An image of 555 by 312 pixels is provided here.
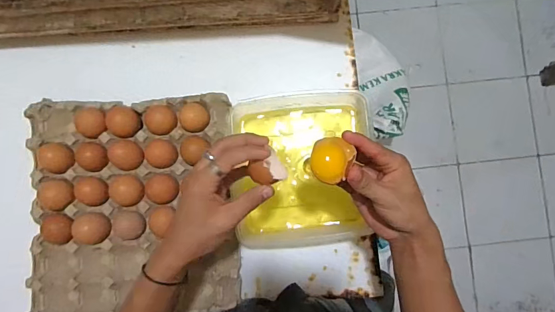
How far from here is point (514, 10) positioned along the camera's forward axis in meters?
1.387

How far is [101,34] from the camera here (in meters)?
0.602

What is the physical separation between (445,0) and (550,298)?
1.139m

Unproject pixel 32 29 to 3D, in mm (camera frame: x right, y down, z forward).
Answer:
(-360, -185, 586)

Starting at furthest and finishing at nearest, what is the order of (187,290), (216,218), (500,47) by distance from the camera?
(500,47), (187,290), (216,218)

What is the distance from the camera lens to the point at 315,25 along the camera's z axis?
598 millimetres

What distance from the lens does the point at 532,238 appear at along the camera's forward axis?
1.304m

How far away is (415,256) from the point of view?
392mm

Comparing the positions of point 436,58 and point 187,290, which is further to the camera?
point 436,58

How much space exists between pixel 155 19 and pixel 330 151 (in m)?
0.364

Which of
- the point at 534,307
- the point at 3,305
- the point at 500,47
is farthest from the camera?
the point at 500,47

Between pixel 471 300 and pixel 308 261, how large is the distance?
1023mm

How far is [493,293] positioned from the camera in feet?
4.406

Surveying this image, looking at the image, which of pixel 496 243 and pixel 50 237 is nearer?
pixel 50 237

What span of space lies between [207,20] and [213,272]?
0.363 m

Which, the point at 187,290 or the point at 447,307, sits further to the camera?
the point at 187,290

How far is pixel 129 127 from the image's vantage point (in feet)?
1.844

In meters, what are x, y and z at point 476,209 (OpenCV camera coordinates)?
(0.737, 0.198, 1.366)

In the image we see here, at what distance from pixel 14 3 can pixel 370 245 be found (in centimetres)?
59.4

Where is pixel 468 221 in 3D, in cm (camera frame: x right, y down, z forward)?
(70.8, 24.3, 137.1)

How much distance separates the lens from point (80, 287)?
55.5cm

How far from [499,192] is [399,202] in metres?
1.206

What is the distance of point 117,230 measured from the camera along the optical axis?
541 mm
